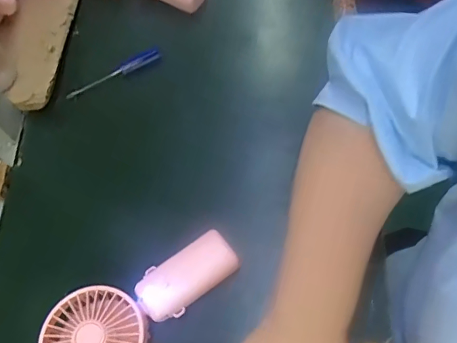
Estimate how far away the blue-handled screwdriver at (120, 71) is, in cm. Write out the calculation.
Opposite edges: (66, 99), (160, 52)
Actual span across the line of sight ≈ 12.6 cm
Span in the image = sqrt((160 - 66)^2 + (99 - 52)^2) = 105 px
Focal length ≈ 430 px
Depth = focal length * actual span / span in the image = 430 * 12.6 / 105 = 51.6 cm
